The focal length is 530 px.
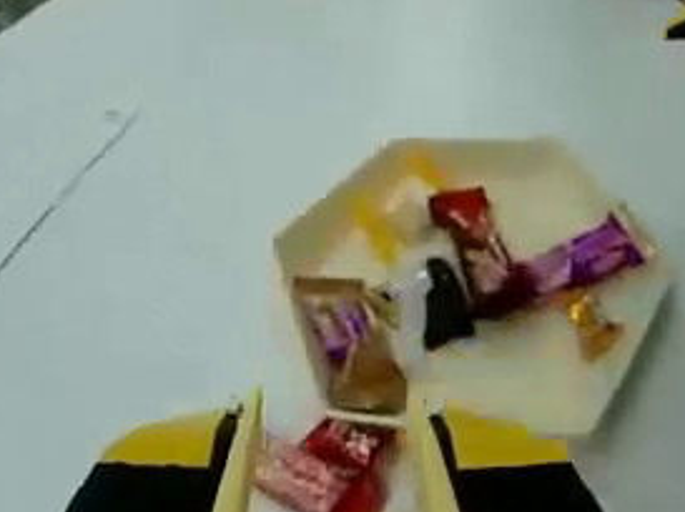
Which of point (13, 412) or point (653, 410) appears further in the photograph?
point (13, 412)

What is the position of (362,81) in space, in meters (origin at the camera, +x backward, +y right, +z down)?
(-0.465, 0.019, -0.158)

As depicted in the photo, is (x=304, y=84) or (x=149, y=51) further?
(x=149, y=51)

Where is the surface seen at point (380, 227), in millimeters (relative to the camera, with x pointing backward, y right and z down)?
(-314, 22, -17)

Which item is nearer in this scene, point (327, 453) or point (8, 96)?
point (327, 453)

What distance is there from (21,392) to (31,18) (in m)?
0.92

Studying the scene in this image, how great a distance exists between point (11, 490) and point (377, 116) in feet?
1.25

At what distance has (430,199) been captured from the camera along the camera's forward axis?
12.37 inches

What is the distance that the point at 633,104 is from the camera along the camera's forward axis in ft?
1.26

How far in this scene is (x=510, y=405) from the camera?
0.24 metres

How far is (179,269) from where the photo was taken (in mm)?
343

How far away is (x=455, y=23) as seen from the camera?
51.9 centimetres

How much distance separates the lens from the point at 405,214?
0.32m

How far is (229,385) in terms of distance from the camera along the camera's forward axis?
0.918 ft

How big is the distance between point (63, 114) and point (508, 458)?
59.5 centimetres

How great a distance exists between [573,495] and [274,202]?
321 mm

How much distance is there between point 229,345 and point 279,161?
0.539ft

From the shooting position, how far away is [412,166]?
33.9cm

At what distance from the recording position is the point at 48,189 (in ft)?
1.43

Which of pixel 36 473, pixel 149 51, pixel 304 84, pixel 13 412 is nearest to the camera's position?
pixel 36 473

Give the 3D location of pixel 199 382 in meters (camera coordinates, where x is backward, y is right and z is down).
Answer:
(-0.283, -0.078, 0.072)

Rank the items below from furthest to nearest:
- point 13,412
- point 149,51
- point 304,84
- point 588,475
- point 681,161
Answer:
point 149,51, point 304,84, point 681,161, point 13,412, point 588,475
